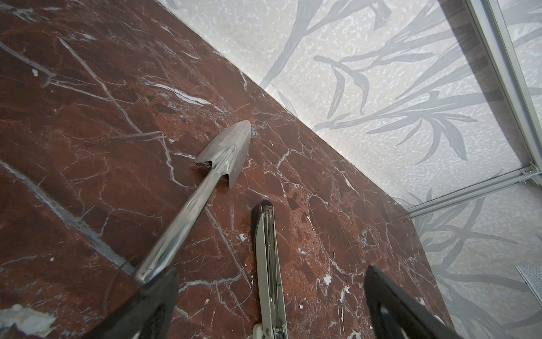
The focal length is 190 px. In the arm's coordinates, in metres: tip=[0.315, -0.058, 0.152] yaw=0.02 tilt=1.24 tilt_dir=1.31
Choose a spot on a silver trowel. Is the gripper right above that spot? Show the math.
Silver trowel: pixel (226, 153)
Where the gripper would land: (174, 306)
Gap right in the picture ≈ 0.012 m
Gap up in the picture ≈ 0.170 m
Picture right, in the arm's axes = (cos(yaw), sin(yaw)) = (cos(0.02), sin(0.02)) = (1.000, 0.020)
Picture up, in the arm's axes = (-sin(yaw), cos(yaw)) = (-0.020, 1.000)
Move = gap right × picture right + gap up × picture up = 0.012 × (1.000, 0.020) + 0.170 × (-0.020, 1.000) = (0.009, 0.170) m
Target = tip + move = (0.315, -0.058) + (0.009, 0.170) = (0.324, 0.112) m
Length of the move = √(0.009² + 0.170²) = 0.170 m
Lined up (within 0.02 m)? 0.170 ≥ 0.02, so no
